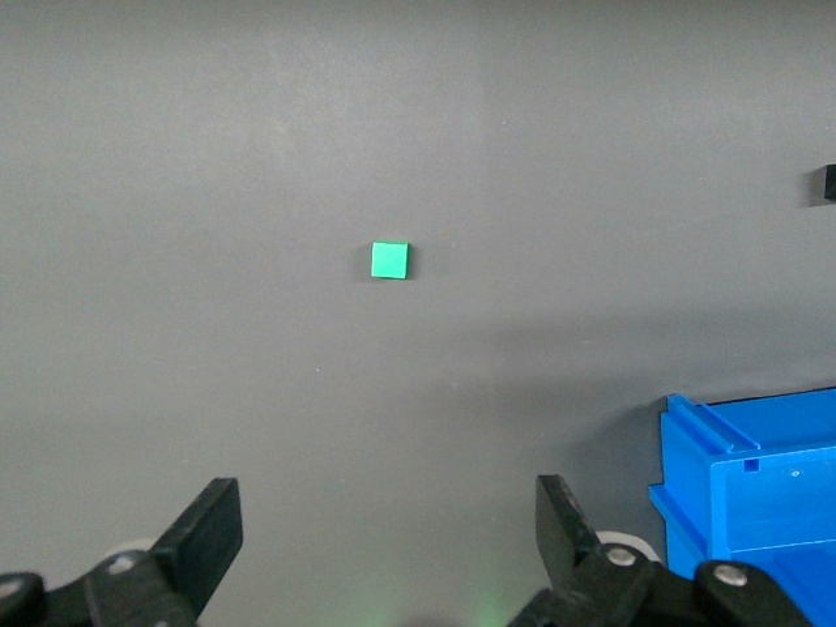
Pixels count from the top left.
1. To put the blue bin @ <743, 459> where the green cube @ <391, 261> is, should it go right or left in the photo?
left
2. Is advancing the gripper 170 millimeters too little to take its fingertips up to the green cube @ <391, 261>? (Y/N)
Y.
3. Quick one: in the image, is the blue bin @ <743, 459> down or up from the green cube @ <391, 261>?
down
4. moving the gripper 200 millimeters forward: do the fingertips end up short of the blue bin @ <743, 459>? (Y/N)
Y.
